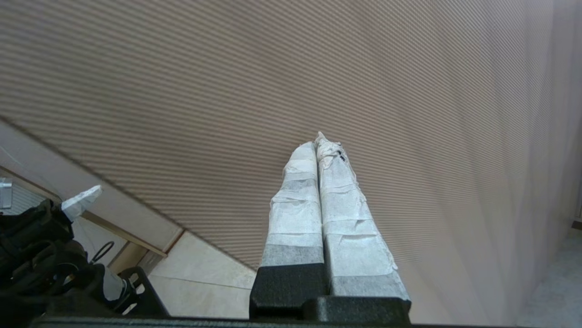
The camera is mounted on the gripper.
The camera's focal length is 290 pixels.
Looking through the camera, the surface at [232, 298] is about 102.7cm away.
The camera sees the surface at [556, 276] at a depth of 61.9cm.
The surface at [41, 243] sits 43.3cm from the camera.
Relative to the camera, the surface at [78, 272] sits at a depth of 47.0cm.
Measured point to point, the surface at [134, 245] and the surface at [78, 272] are 89.4cm apart.
The picture puts the surface at [42, 230] at a depth of 43.2cm.
